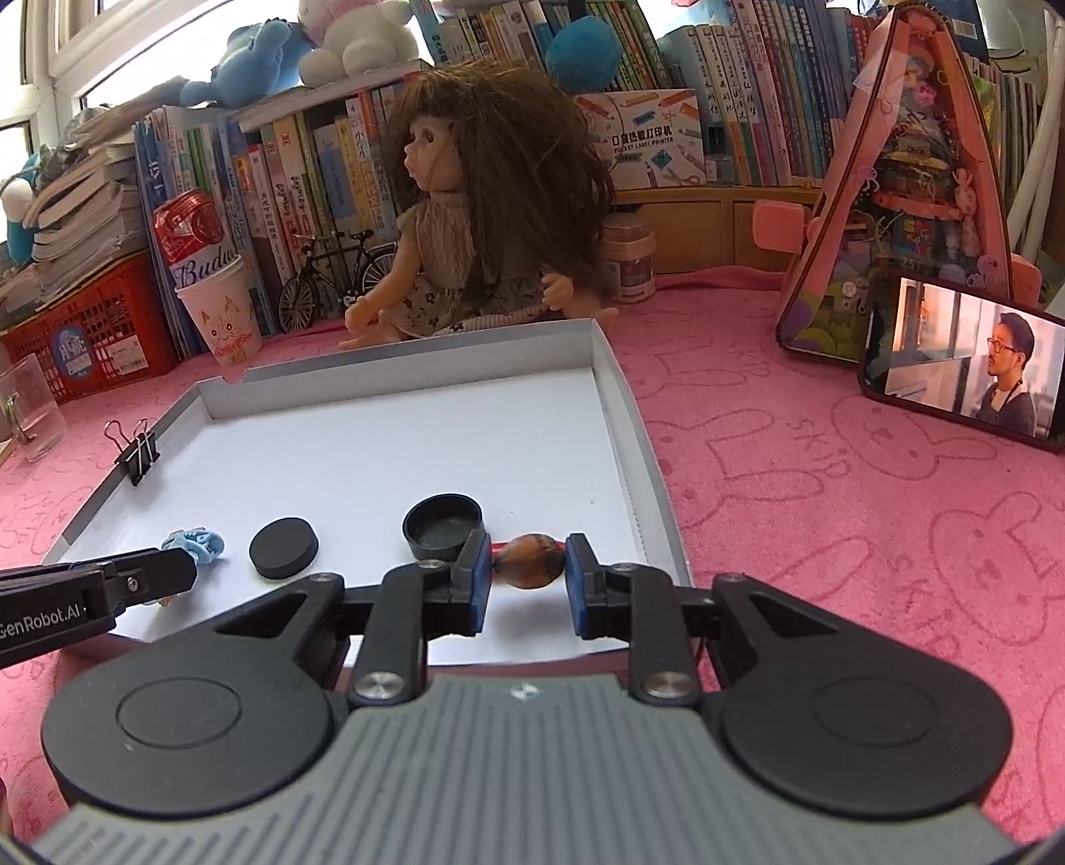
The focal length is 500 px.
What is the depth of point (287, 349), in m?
0.45
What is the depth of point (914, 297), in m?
0.22
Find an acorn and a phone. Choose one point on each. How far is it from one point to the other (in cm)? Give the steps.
Acorn: at (534, 559), depth ≈ 13.8 cm
Phone: at (944, 352), depth ≈ 21.3 cm
Gap in the image plane ≈ 25.8 cm
Depth gap = 21.3 − 13.8 = 7.5 cm
Distance = √(gap in the image plane² + depth gap²) = √(25.8² + 7.5²) = 26.9 cm
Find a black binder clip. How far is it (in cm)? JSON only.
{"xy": [138, 454], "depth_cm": 24.4}
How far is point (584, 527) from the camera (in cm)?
20.2
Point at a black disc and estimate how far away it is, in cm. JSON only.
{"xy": [283, 547], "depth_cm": 19.8}
